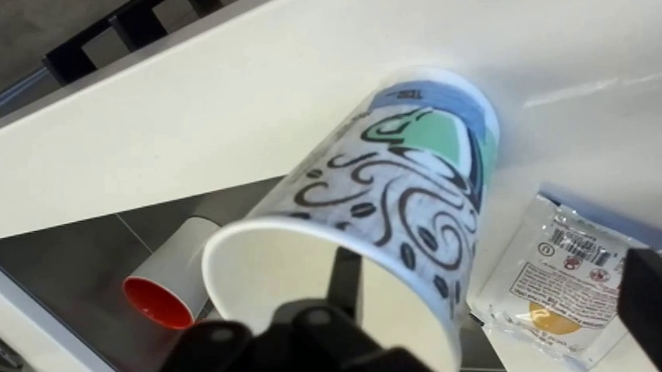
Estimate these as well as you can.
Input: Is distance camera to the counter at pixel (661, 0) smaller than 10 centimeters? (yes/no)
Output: No.
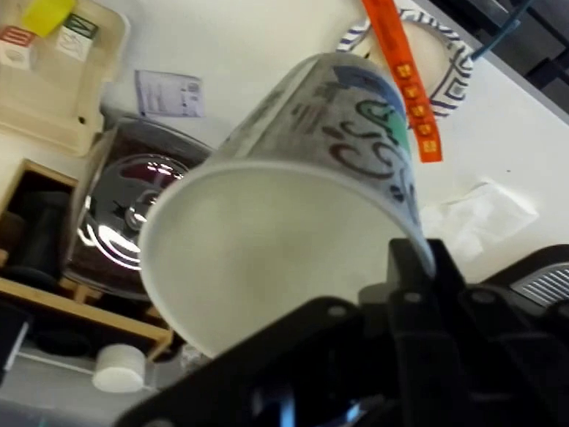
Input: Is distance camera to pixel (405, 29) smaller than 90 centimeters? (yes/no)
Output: Yes.
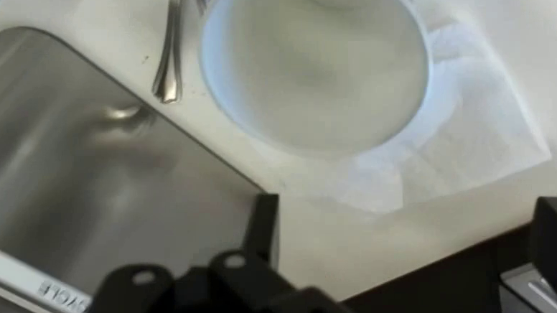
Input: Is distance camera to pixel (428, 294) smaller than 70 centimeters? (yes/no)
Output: Yes.
